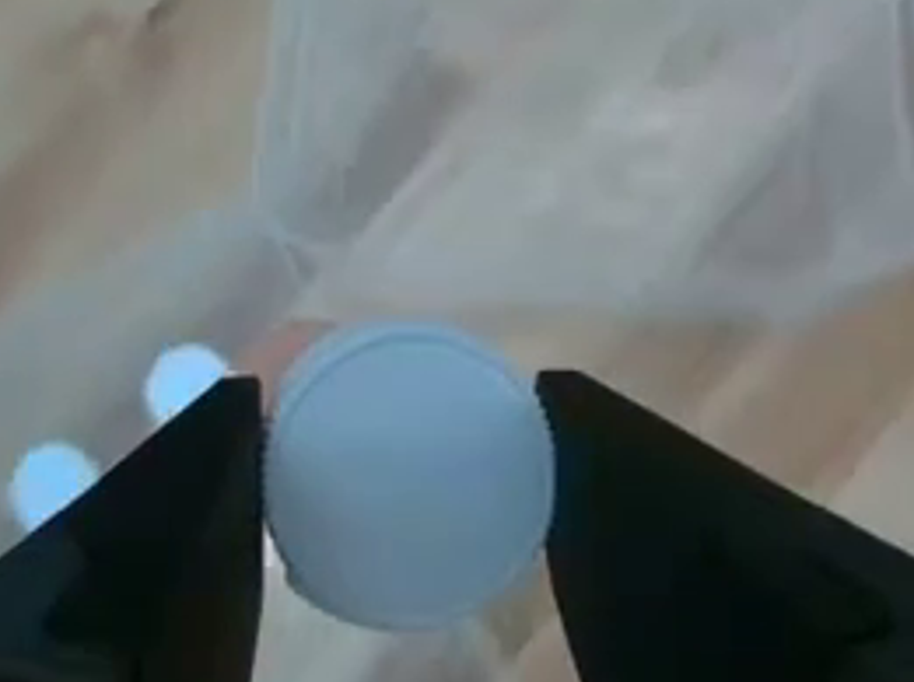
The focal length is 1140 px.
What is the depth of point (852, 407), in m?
0.36
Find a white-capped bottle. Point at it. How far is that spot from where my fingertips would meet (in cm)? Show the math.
Where the fingertips would meet: pixel (395, 426), depth ~ 11.0 cm
White-capped bottle: pixel (400, 477), depth ~ 9.8 cm
Forward = object depth - fingertip depth = 9.8 - 11.0 = -1.2 cm
Right of the fingertips ~ -0.1 cm
Down from the fingertips ~ 0.3 cm
Total distance = sqrt(forward**2 + right**2 + down**2) = sqrt((-1.2)**2 + (-0.1)**2 + 0.3**2) = 1.2 cm
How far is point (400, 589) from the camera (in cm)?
9.9
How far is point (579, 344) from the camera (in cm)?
38.0
